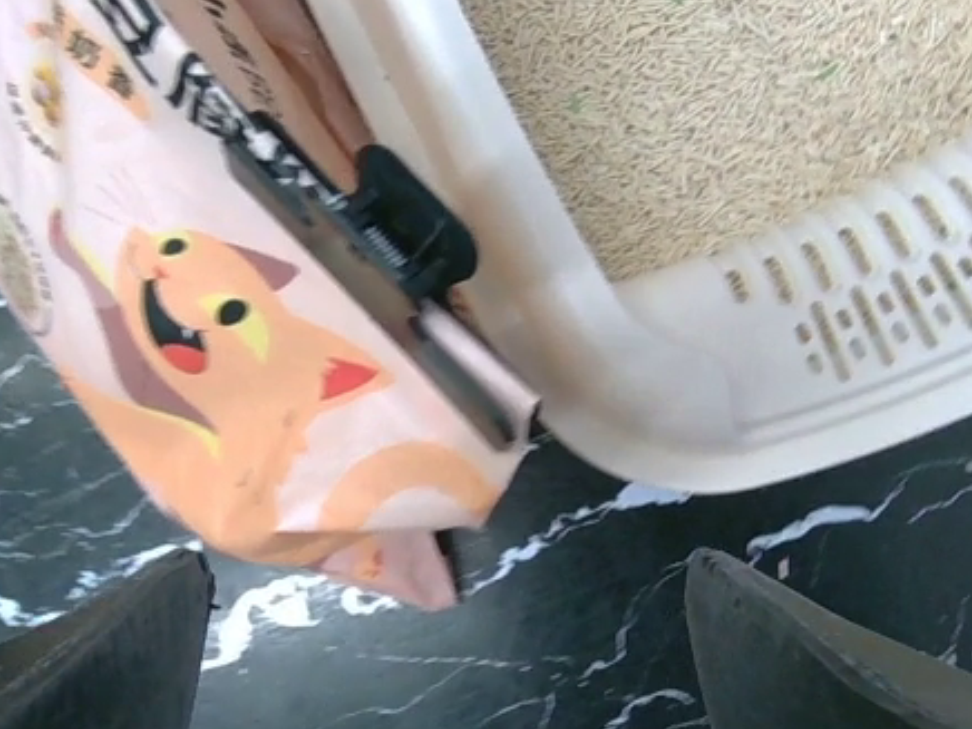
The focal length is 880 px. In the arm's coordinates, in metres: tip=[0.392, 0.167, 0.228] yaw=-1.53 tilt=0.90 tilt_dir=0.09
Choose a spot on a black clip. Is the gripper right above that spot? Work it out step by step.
Black clip: pixel (397, 244)
Spot straight below the gripper: (496, 527)
Error right in the image ≈ -0.014 m
Error up in the image ≈ 0.070 m
Image right, in the arm's axes = (cos(yaw), sin(yaw)) = (cos(-1.53), sin(-1.53)) = (0.041, -0.999)
Image up, in the arm's axes = (-sin(yaw), cos(yaw)) = (0.999, 0.041)
Move = error right × image right + error up × image up = -0.014 × (0.041, -0.999) + 0.070 × (0.999, 0.041) = (0.069, 0.017) m
Target = tip + move = (0.392, 0.167) + (0.069, 0.017) = (0.461, 0.184) m
Length of the move = √(0.069² + 0.017²) = 0.071 m
Lined up (within 0.02 m)? 0.071 ≥ 0.02, so no
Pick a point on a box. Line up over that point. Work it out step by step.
Box: pixel (810, 346)
Spot straight below the gripper: (496, 527)
Error right in the image ≈ 0.097 m
Error up in the image ≈ 0.056 m
Image right, in the arm's axes = (cos(yaw), sin(yaw)) = (cos(-1.53), sin(-1.53)) = (0.041, -0.999)
Image up, in the arm's axes = (-sin(yaw), cos(yaw)) = (0.999, 0.041)
Move = error right × image right + error up × image up = 0.097 × (0.041, -0.999) + 0.056 × (0.999, 0.041) = (0.060, -0.095) m
Target = tip + move = (0.392, 0.167) + (0.060, -0.095) = (0.452, 0.072) m
Length of the move = √(0.060² + (-0.095)²) = 0.112 m
Lined up already (within 0.02 m)? 0.112 ≥ 0.02, so no
